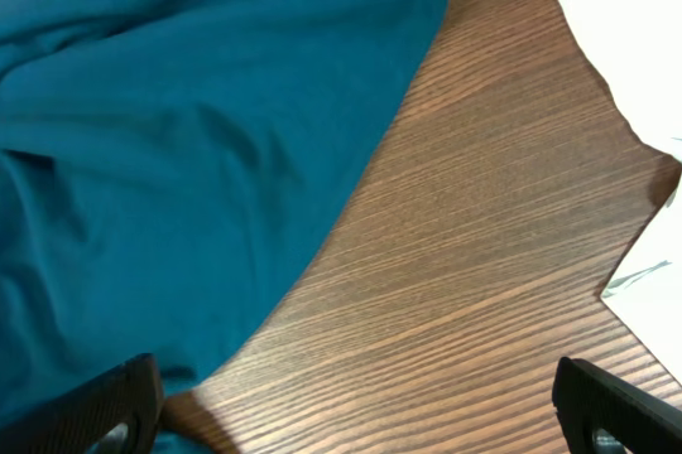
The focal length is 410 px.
Right now, the blue cloth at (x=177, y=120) is 24.0 centimeters from the gripper tips.
With the gripper as reference, the white garment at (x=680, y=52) sits to the right.
Only counting the approach direction, the white garment is forward of the fingertip plane by 18.2 centimeters.
Seen from the wrist camera, the white garment sits off the gripper axis vertically, at 6.5 centimeters up.
